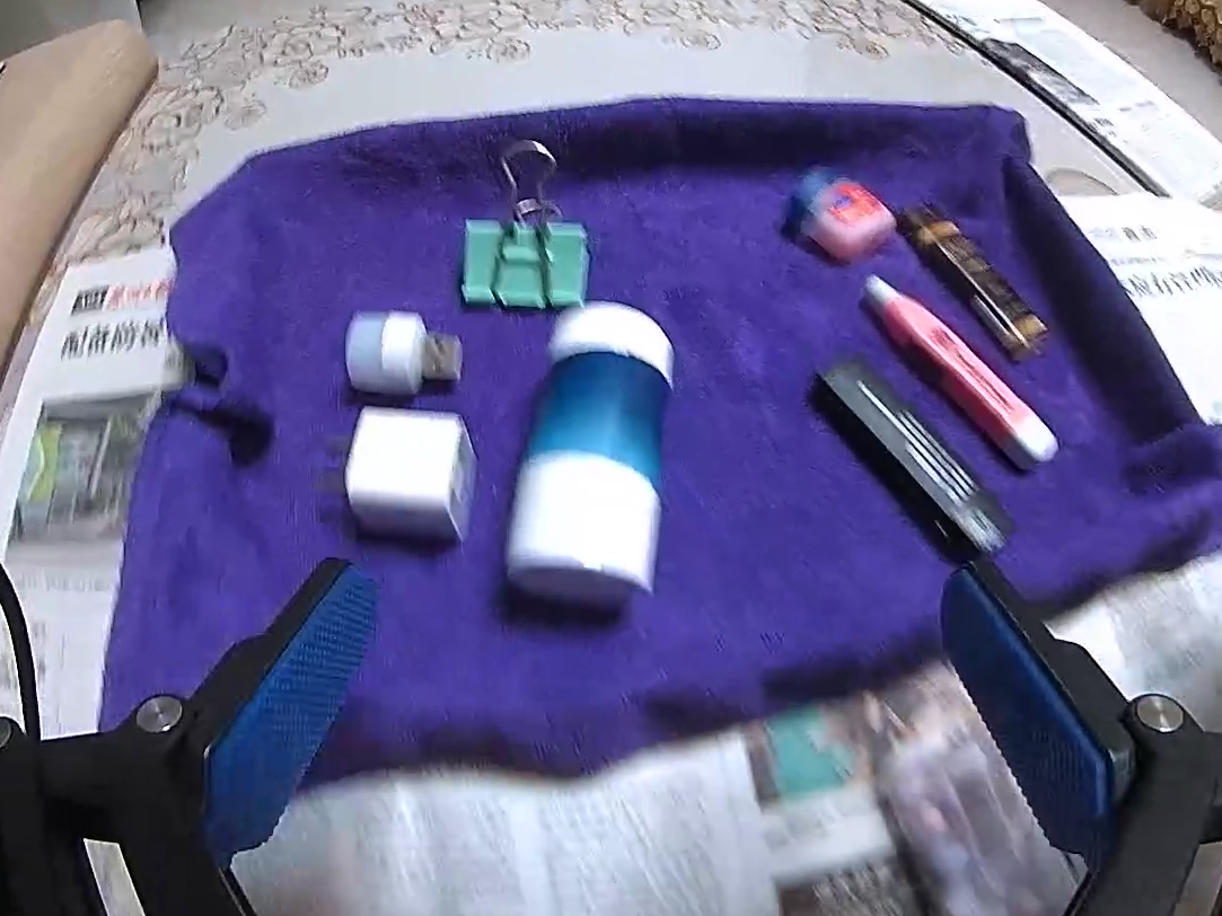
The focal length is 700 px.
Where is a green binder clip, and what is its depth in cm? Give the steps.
Pixel: (529, 261)
Opposite edges: (466, 221), (583, 228)
Size in pixels = sqrt((583 - 466)^2 + (228 - 221)^2) = 117 px
Actual size ≈ 4.1 cm
Depth = focal length * actual size / size in pixels = 700 * 4.1 / 117 = 24.5 cm
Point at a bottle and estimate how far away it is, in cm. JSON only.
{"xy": [586, 494], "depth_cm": 16.0}
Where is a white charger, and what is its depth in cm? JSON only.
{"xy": [410, 469], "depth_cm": 16.9}
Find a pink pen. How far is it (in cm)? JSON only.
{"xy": [974, 387], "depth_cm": 21.8}
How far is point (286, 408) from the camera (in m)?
0.20
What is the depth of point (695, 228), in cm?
26.5
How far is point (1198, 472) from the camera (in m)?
0.18
